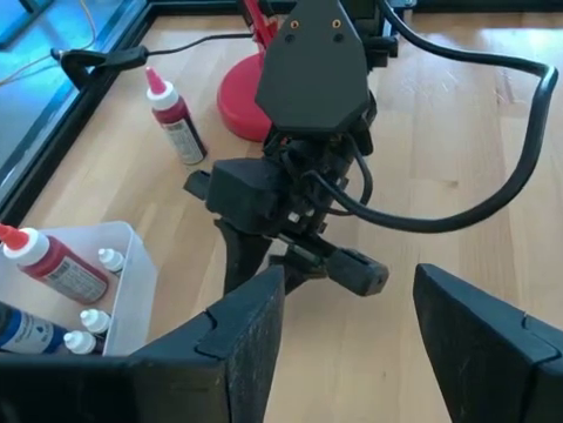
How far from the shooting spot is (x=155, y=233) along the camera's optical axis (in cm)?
41.2

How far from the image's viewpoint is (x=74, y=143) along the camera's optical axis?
513 mm

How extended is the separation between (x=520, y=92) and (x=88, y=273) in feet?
1.670

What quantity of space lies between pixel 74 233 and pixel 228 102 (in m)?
0.227

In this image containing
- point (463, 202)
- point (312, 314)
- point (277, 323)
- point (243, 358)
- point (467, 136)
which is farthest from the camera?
point (467, 136)

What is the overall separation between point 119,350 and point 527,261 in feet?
1.169

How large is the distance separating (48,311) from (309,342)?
0.846ft

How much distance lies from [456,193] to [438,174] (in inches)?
1.14

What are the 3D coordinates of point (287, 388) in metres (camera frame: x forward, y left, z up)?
(0.305, -0.006, -0.143)

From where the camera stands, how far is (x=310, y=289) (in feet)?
1.140

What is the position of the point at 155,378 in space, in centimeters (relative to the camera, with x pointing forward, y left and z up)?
(4.0, 1.3, -1.8)

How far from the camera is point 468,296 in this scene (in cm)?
7.9

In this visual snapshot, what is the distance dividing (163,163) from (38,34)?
2723 mm

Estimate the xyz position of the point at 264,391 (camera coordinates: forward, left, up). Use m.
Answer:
(0.084, 0.004, -0.040)

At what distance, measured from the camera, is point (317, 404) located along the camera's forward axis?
0.966ft

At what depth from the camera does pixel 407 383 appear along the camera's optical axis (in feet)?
0.954

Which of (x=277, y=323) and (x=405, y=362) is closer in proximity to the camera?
(x=277, y=323)

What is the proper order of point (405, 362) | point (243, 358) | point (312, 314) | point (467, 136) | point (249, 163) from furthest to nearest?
point (467, 136)
point (312, 314)
point (405, 362)
point (249, 163)
point (243, 358)

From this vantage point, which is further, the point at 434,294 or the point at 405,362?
the point at 405,362

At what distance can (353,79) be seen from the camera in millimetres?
209

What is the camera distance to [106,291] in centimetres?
38.2

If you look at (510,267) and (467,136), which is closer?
(510,267)

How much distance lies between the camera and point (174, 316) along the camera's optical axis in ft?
1.171
